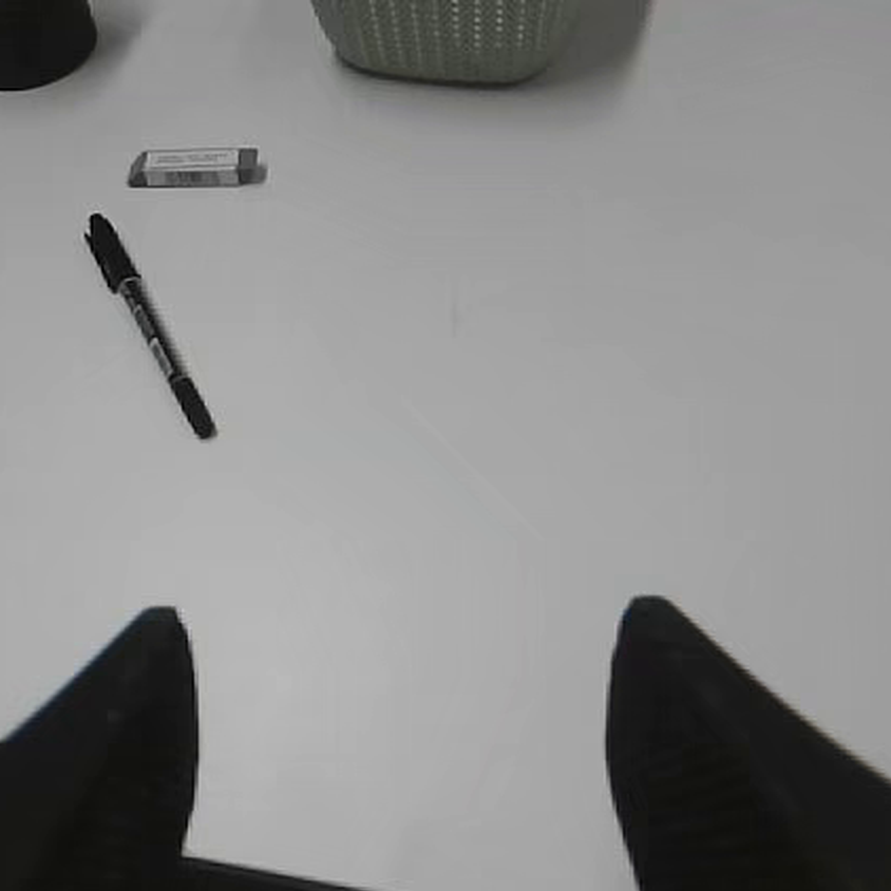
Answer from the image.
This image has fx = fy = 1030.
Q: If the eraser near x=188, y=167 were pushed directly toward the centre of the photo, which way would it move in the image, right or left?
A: Right
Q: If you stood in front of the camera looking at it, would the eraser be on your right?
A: Yes
